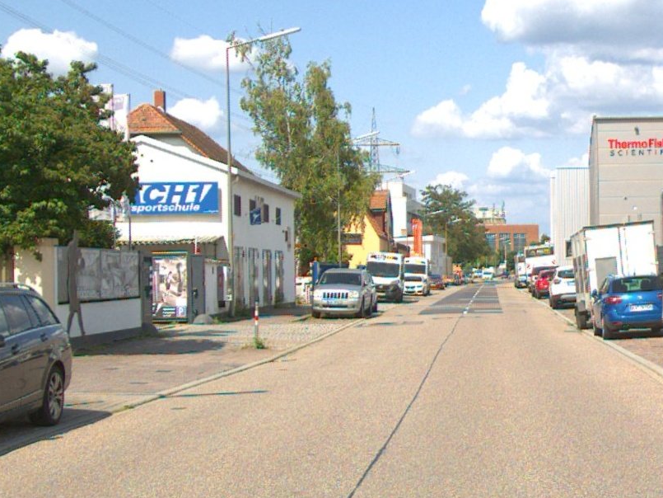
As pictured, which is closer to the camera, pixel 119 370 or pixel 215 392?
pixel 215 392

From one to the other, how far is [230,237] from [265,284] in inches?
274

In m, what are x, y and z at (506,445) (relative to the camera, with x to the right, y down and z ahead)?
(1.52, 1.64, 11.58)

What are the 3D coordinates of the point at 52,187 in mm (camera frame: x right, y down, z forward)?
(-5247, -1108, 26220)

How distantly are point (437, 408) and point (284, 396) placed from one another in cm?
294

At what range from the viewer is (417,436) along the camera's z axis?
12.3 meters

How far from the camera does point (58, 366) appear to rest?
14801mm

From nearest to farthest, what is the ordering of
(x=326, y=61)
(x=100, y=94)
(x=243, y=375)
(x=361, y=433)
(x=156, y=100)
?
(x=361, y=433) < (x=243, y=375) < (x=100, y=94) < (x=156, y=100) < (x=326, y=61)

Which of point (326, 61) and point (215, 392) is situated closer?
point (215, 392)

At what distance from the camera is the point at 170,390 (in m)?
19.0

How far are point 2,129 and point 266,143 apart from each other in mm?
42831

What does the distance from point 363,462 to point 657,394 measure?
6527mm

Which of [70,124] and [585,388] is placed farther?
[70,124]

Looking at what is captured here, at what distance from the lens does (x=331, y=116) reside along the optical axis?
77.4 metres

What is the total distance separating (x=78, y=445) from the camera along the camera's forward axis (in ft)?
41.8

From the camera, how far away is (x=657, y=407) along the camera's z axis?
14.6 metres

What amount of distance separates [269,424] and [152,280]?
73.0ft

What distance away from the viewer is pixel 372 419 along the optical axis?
14.3 metres

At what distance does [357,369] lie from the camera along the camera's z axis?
71.9 feet

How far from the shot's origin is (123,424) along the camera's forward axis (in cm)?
1447

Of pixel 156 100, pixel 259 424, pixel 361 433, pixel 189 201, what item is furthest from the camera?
pixel 156 100

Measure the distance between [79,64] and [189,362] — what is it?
646cm

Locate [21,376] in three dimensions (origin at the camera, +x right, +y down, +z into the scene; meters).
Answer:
(-2.95, 1.17, 13.31)
